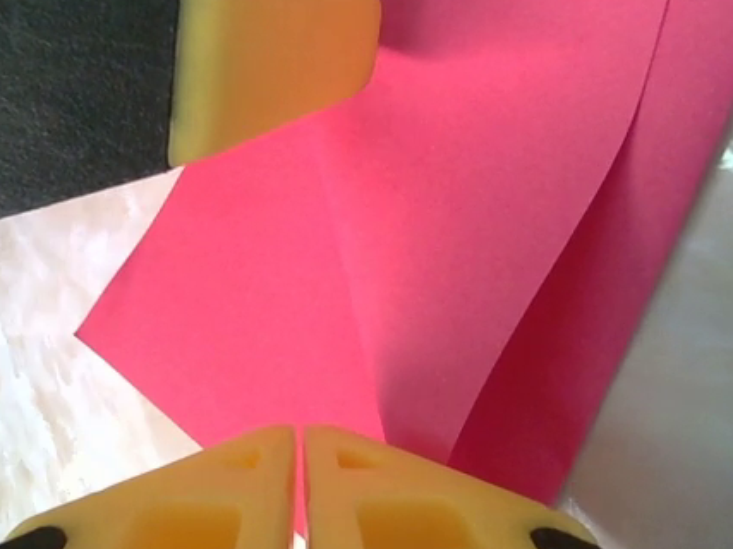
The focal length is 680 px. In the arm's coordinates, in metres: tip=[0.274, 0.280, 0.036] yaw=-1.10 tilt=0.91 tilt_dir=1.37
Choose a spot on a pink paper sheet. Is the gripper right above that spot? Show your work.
Pink paper sheet: at (340, 263)
Going straight down, the gripper lands at: (400, 424)
Offset right in the picture ≈ -0.015 m
Offset up in the picture ≈ 0.026 m
Picture right, in the arm's axes = (cos(yaw), sin(yaw)) = (cos(-1.10), sin(-1.10)) = (0.454, -0.891)
Picture up, in the arm's axes = (-sin(yaw), cos(yaw)) = (0.891, 0.454)
Move = offset right × picture right + offset up × picture up = -0.015 × (0.454, -0.891) + 0.026 × (0.891, 0.454) = (0.016, 0.025) m
Goal = tip + move = (0.274, 0.280) + (0.016, 0.025) = (0.290, 0.305) m
Length of the move = √(0.016² + 0.025²) = 0.030 m
Lined up (within 0.02 m)? 0.030 ≥ 0.02, so no
